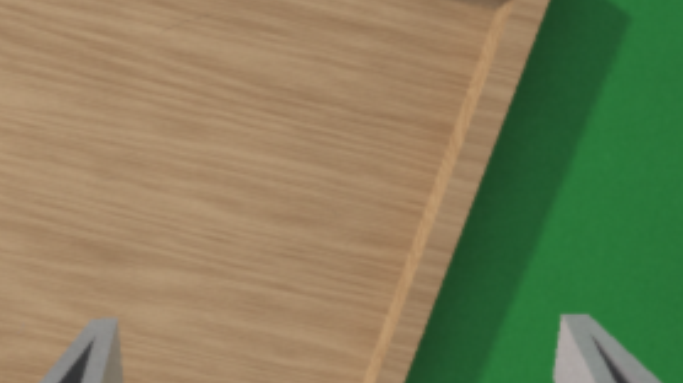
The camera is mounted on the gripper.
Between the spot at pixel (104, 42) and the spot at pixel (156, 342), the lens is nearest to the spot at pixel (104, 42).
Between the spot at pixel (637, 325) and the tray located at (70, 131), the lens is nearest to the tray located at (70, 131).
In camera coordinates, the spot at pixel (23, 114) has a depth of 233 mm.
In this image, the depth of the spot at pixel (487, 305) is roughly 267 mm.
